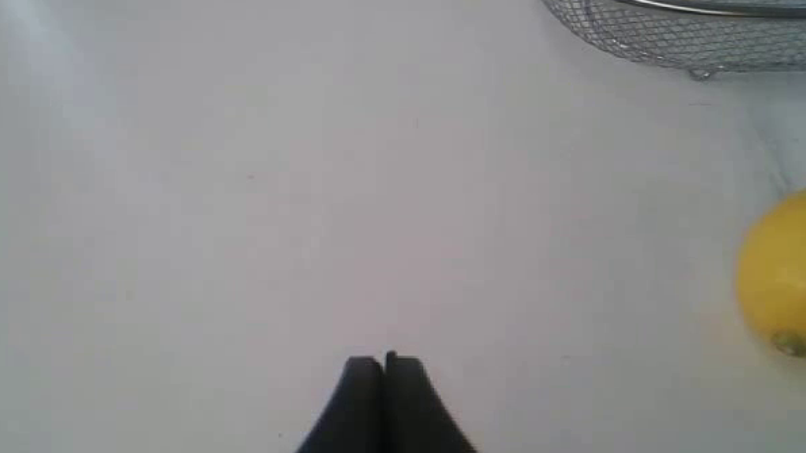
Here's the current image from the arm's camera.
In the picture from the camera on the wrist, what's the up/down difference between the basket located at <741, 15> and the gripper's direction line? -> 58 millimeters up
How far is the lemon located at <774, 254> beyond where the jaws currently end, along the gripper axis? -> 91 millimeters
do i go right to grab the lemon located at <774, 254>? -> yes
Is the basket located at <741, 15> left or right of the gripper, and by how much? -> 140 millimeters right
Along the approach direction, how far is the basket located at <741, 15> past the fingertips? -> 170 millimeters
